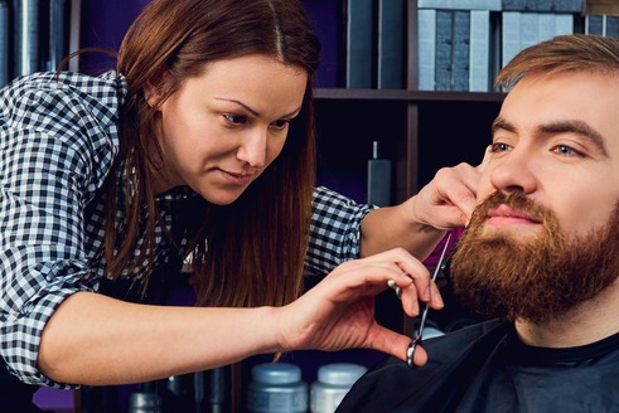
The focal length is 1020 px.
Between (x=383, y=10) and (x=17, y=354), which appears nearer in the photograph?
(x=17, y=354)

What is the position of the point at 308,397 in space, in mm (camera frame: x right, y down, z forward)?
(-4, 551, 2899)

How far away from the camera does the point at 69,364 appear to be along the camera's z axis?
3.99 ft

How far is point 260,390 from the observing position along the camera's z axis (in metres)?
2.81

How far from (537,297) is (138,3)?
2.04m

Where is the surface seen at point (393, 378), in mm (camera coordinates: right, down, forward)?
(143, 292, 1708)

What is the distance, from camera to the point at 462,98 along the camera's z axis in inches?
105

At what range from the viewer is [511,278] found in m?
1.48

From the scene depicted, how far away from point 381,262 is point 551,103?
1.67 ft

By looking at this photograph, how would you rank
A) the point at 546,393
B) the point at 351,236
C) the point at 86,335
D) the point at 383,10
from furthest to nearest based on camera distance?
the point at 383,10, the point at 351,236, the point at 546,393, the point at 86,335

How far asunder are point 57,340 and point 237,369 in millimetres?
1558

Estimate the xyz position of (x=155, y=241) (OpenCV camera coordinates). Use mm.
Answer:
(-258, 59, 1709)

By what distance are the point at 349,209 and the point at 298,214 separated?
16 centimetres

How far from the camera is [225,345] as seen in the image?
118 cm

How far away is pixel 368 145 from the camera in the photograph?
310 cm

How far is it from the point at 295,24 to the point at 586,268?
56cm

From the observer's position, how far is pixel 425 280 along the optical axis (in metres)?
1.19

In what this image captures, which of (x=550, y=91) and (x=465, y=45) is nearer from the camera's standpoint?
(x=550, y=91)

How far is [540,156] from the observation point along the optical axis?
5.04 feet

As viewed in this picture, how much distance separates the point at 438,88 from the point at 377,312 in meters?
0.65

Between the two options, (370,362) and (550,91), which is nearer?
(550,91)

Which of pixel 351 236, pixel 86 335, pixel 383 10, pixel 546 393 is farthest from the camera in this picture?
pixel 383 10

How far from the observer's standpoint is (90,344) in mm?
1194
